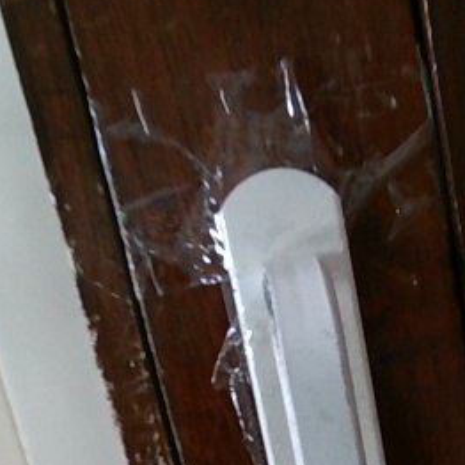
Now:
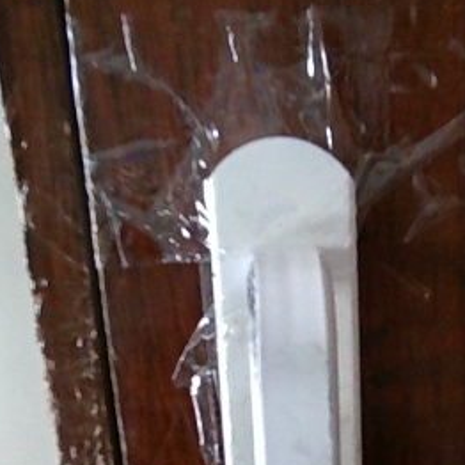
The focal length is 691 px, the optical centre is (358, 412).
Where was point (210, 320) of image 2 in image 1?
[236, 329]
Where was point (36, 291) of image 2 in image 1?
[91, 326]
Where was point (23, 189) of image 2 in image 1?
[71, 243]
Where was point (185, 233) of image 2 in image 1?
[206, 259]
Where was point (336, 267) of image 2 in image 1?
[334, 269]
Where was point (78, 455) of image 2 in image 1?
[142, 459]
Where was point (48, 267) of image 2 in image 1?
[99, 304]
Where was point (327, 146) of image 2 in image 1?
[313, 170]
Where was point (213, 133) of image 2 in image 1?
[218, 175]
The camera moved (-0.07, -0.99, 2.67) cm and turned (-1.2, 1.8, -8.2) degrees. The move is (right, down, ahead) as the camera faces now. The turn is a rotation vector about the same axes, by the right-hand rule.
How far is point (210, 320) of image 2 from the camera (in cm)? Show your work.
In image 1: (236, 329)
Lens distortion: small
With the camera's turn undone = (236, 329) rotated by (1.2, -1.8, 8.2) degrees = (227, 296)
Shift in y = 296 − 320 = -24 px
Pixels from centre = 296 − 412 = -116 px
Depth = (focal length × move down − pixels from centre × move ahead) ÷ shift = (691 × (-0.99) − (-116) × 2.67) ÷ (-24) = (-684.09 − (-309.72)) ÷ (-24) = -374.37 ÷ (-24) = 15.6 cm
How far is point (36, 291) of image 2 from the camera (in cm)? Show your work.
In image 1: (91, 326)
Lens distortion: small
With the camera's turn undone = (91, 326) rotated by (1.2, -1.8, 8.2) degrees = (81, 271)
Shift in x = 81 − 36 = 45 px
Pixels from centre = 81 − 358 = -277 px
Depth = (focal length × move right − pixels from centre × move ahead) ÷ shift = (691 × (-0.07) − (-277) × 2.67) ÷ 45 = (-48.37 − (-739.59)) ÷ 45 = 691.22 ÷ 45 = 15.4 cm
